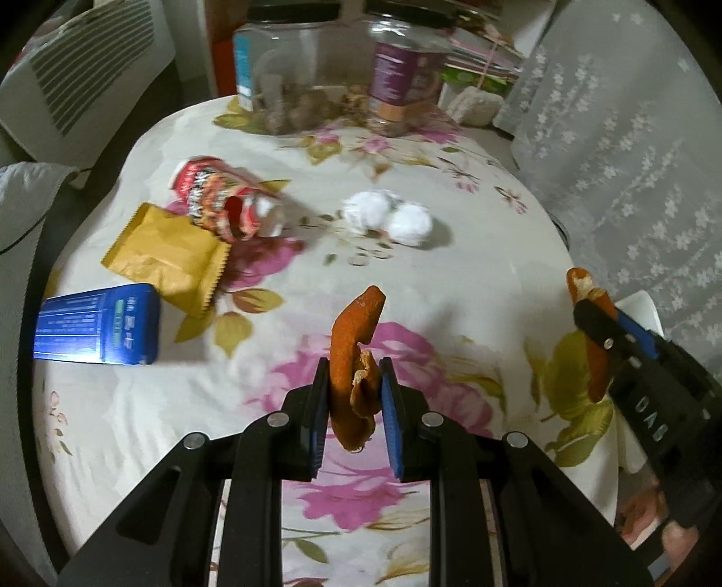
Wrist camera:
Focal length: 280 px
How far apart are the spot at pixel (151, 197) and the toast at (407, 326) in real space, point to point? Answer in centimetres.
I can't find the toast in this picture.
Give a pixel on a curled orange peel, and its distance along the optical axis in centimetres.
(354, 356), 10.1 centimetres
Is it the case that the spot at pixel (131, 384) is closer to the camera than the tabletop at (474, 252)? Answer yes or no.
yes
